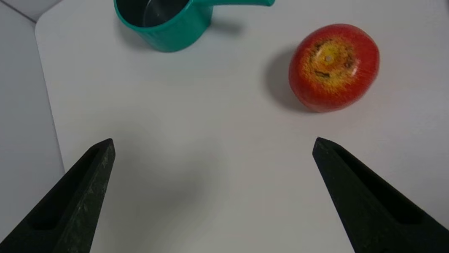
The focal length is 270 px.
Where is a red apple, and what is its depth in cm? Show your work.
Position in the image: (335, 60)
Edges: (305, 39), (362, 96)
Apparent size = sqrt((362 - 305)^2 + (96 - 39)^2) = 81 px
Real size ≈ 7.1 cm
Distance from the camera = focal length * real size / apparent size = 270 * 7.1 / 81 = 23.7 cm
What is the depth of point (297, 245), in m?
0.29
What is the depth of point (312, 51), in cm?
23.8
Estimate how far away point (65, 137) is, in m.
0.42
